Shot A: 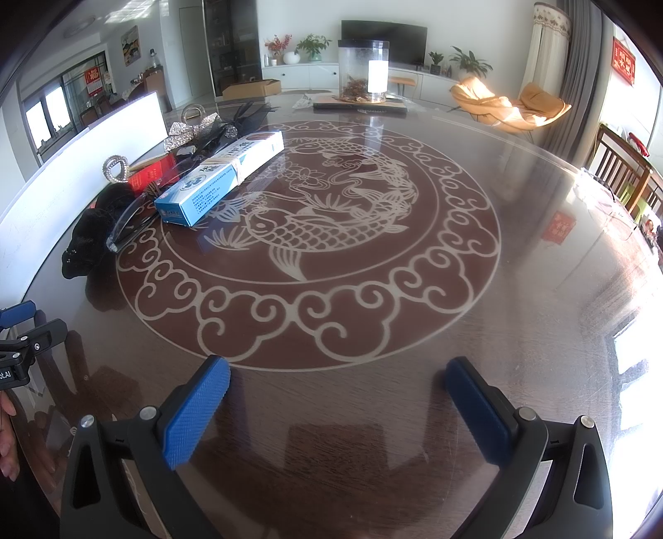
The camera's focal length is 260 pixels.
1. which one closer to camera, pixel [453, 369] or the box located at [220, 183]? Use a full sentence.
Between pixel [453, 369] and the box located at [220, 183], the one closer to the camera is pixel [453, 369].
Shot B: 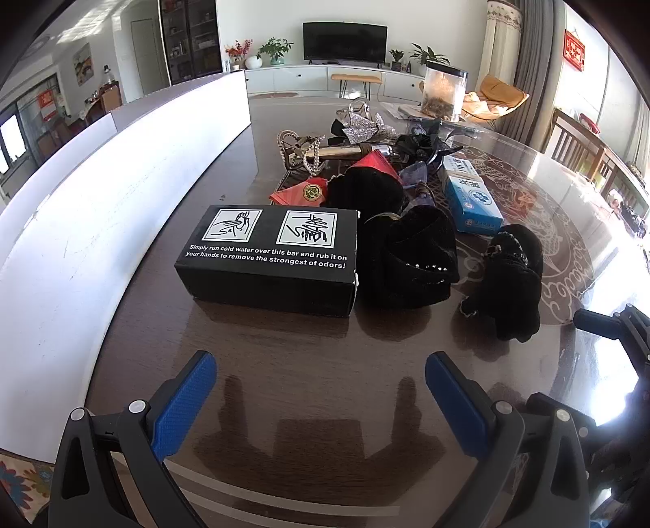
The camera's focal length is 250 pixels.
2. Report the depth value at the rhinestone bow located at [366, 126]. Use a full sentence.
Along the camera's viewing axis, the rhinestone bow located at [366, 126] is 23.6 centimeters out.
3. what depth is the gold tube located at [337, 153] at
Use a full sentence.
The camera sees the gold tube located at [337, 153] at a depth of 23.1 centimeters.
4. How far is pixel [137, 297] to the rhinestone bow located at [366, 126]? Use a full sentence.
Between pixel [137, 297] and the rhinestone bow located at [366, 126], the distance is 27.8 centimeters.
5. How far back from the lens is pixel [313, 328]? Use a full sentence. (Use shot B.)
Pixel [313, 328] lies at roughly 14.4 centimeters from the camera.
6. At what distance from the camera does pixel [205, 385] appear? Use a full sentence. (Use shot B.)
From the lens, pixel [205, 385] is about 10.0 centimeters away.
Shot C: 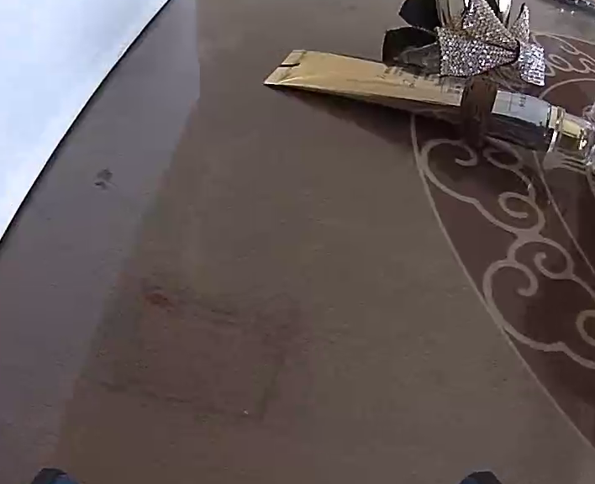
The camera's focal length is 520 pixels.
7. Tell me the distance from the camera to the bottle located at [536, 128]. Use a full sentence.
Judging by eye, the bottle located at [536, 128] is 17.8 centimeters from the camera.
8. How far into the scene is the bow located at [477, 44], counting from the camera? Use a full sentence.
The range from the camera to the bow located at [477, 44] is 19.3 centimeters.
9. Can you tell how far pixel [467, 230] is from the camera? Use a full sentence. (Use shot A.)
Measured from the camera, pixel [467, 230] is 17.5 centimeters away.
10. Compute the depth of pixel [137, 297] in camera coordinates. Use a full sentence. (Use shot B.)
Relative to the camera, pixel [137, 297] sits at a depth of 15.5 centimeters.
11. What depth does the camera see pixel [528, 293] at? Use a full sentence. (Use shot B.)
Judging by eye, pixel [528, 293] is 10.8 centimeters from the camera.
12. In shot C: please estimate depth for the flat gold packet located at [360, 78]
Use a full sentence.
The scene depth at the flat gold packet located at [360, 78] is 20.3 centimeters.
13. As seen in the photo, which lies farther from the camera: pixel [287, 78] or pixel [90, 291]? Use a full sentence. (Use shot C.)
Comparing pixel [287, 78] with pixel [90, 291], the object at greater depth is pixel [287, 78].
